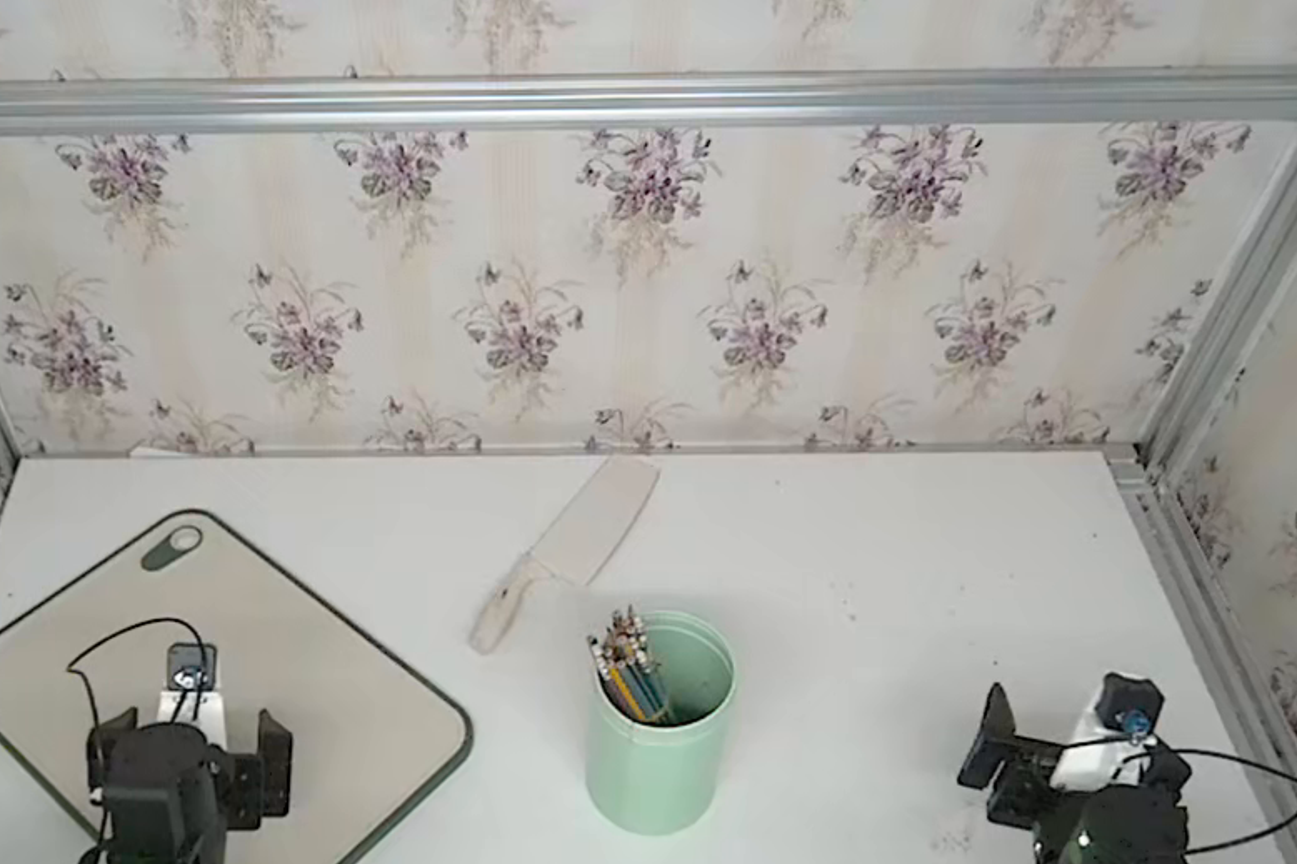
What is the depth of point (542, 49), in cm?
97.1
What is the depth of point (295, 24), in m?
0.954
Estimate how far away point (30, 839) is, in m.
0.667
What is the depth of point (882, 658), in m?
1.091
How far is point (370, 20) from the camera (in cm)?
95.1
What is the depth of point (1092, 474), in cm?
123.4
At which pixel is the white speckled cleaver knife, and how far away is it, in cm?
(577, 546), 116.2 cm
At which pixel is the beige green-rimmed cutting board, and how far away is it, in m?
(369, 739), 1.007 m
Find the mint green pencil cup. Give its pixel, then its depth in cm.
(647, 778), 88.8 cm
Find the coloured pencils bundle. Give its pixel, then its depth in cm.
(637, 683), 86.2 cm
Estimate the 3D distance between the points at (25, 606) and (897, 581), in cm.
79.9
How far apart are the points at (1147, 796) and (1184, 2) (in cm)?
60.5
